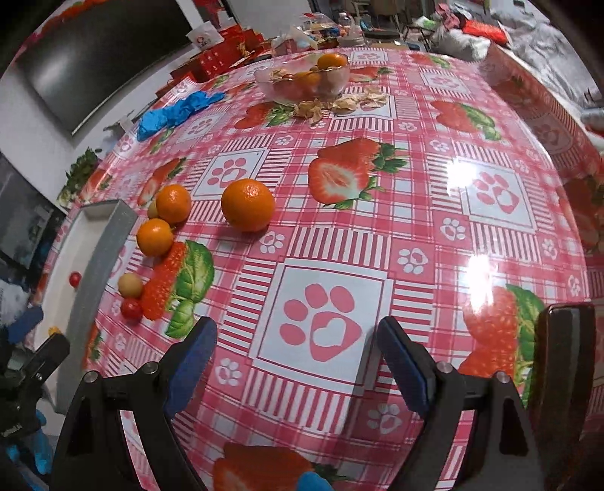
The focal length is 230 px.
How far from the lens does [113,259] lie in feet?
0.70

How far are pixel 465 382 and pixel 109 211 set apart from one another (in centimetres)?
39.8

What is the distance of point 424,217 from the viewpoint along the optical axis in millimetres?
141

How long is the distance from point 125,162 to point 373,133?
479mm

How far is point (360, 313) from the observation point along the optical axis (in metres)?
0.13

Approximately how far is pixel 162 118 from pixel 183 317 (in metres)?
0.48

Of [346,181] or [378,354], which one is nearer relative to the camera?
[378,354]

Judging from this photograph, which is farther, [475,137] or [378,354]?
[475,137]

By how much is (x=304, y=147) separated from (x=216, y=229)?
0.370 feet

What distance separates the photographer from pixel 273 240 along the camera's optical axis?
6.54 inches

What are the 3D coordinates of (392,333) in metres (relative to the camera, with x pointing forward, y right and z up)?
(0.095, 0.044, -0.034)

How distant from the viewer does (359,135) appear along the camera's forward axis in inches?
7.65

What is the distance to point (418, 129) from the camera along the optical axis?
181 millimetres

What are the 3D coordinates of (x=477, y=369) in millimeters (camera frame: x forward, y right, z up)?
(90, 102, -63)

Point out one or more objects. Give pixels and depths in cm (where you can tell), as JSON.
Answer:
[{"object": "tray", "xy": [106, 242], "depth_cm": 20.1}, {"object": "glass bowl", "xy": [302, 77]}]

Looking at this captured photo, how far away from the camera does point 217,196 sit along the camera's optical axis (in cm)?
20.7

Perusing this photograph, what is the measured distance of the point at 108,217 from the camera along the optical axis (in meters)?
0.27

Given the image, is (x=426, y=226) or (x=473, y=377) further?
(x=426, y=226)
